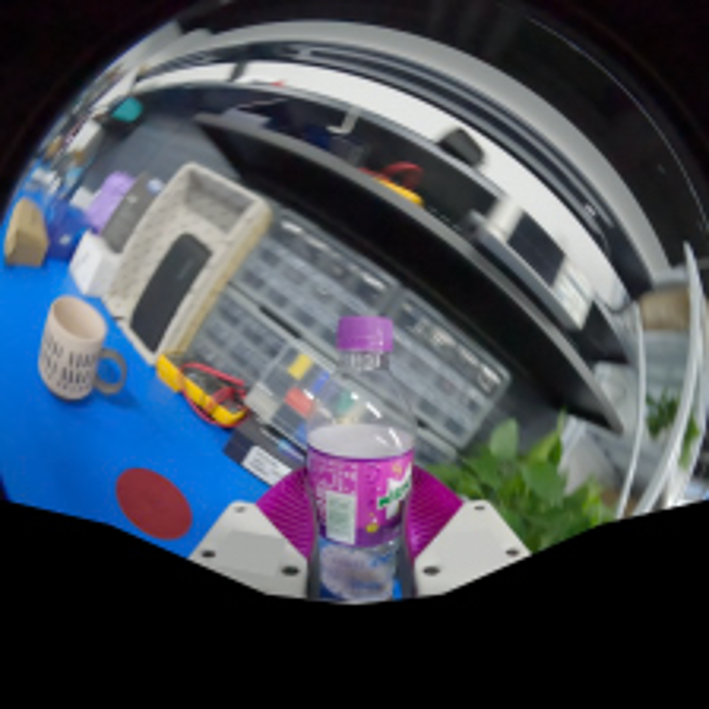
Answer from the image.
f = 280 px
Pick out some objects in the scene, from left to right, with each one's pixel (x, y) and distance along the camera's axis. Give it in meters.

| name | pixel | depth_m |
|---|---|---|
| red round coaster | [153, 504] | 0.180 |
| black smartphone | [185, 257] | 0.387 |
| clear plastic organizer box | [299, 273] | 0.486 |

